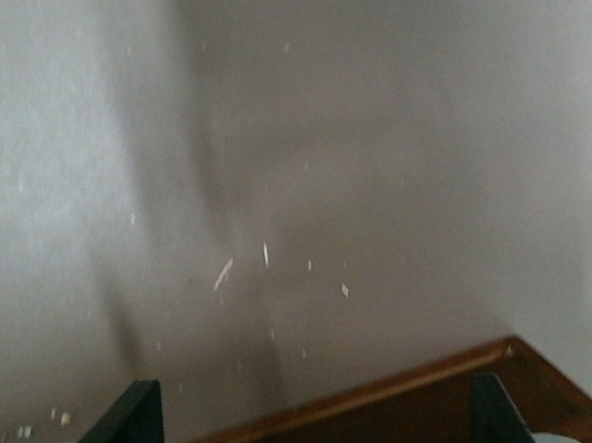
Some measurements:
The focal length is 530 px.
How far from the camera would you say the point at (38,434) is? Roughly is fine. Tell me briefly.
Close to 0.28 metres.
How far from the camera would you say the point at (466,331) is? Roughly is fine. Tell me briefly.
Close to 0.31 metres.
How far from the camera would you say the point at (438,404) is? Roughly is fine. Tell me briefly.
Close to 0.28 metres.
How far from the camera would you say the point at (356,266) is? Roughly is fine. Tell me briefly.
Close to 0.29 metres.
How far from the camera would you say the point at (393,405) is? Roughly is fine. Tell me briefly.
Close to 0.29 metres.
